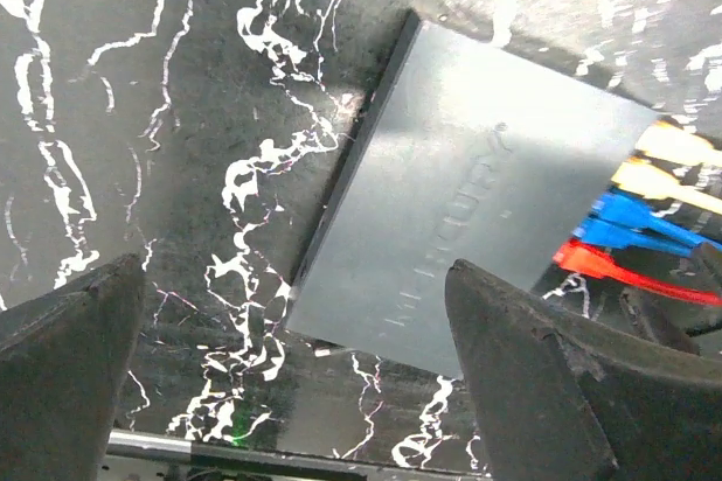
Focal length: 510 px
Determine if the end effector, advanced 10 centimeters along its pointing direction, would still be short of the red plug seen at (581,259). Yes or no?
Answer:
No
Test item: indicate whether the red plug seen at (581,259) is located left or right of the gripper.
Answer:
right
